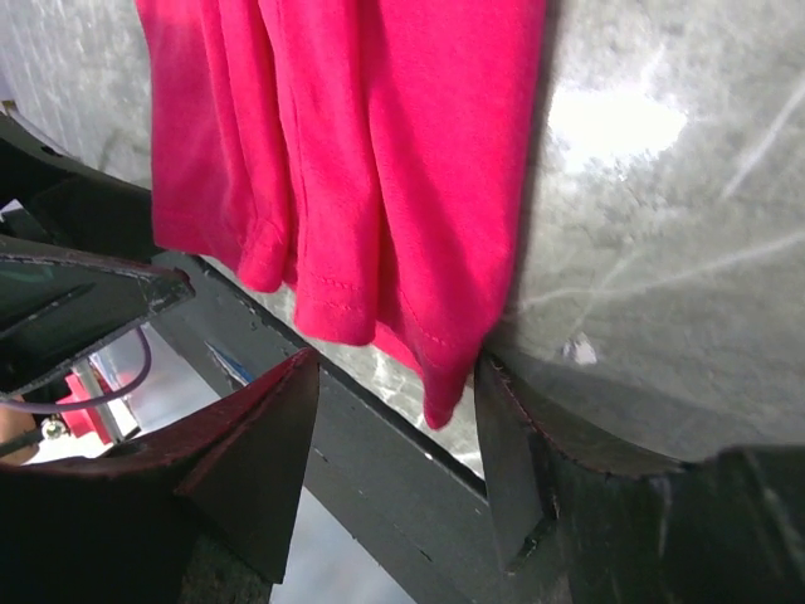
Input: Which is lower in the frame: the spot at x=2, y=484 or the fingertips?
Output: The spot at x=2, y=484.
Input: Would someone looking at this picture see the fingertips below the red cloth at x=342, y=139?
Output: Yes.
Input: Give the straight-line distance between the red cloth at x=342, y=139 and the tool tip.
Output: 6.5 cm.
